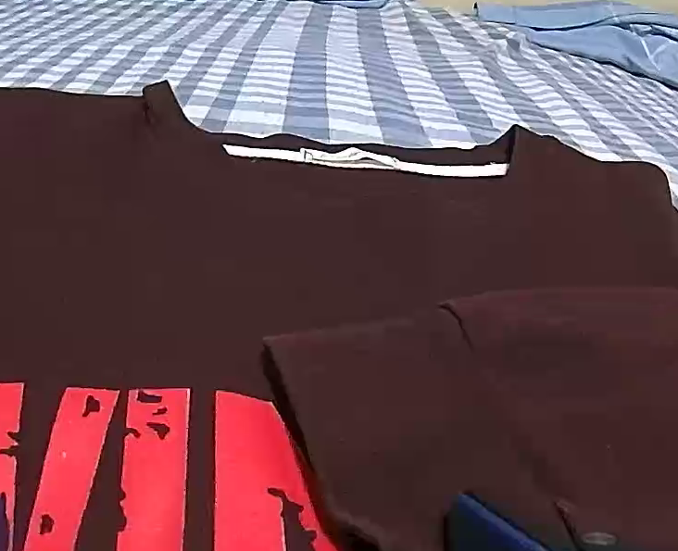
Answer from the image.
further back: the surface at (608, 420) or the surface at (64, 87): The surface at (64, 87)
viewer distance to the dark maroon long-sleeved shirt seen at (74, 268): 219mm
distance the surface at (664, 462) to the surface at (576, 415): 30mm
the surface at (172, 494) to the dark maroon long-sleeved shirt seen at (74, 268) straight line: 103mm
